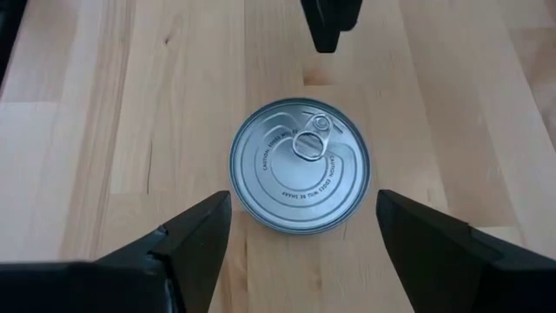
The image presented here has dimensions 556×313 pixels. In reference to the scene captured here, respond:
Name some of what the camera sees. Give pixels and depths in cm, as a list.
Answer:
- tin [299, 165]: 17.2 cm

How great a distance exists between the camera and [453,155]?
20.9 cm

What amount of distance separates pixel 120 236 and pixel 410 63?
0.257 metres

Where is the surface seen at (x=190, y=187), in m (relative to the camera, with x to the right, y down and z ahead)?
(-0.059, 0.021, 0.196)

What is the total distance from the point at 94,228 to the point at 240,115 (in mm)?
126

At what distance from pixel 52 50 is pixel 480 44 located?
36.2cm

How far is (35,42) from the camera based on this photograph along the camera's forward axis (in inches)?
9.05

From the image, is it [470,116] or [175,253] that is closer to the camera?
[175,253]

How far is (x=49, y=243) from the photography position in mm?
182

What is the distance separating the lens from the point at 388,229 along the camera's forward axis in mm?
98

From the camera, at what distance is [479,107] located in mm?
223

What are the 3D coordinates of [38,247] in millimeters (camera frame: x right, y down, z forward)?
(-154, 59, 181)

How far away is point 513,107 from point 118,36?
1.080 ft

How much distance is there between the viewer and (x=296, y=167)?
0.172m

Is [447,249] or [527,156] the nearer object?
[447,249]

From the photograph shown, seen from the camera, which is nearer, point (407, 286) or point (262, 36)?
point (407, 286)

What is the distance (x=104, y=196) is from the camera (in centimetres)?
19.2

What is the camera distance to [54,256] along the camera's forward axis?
0.180m
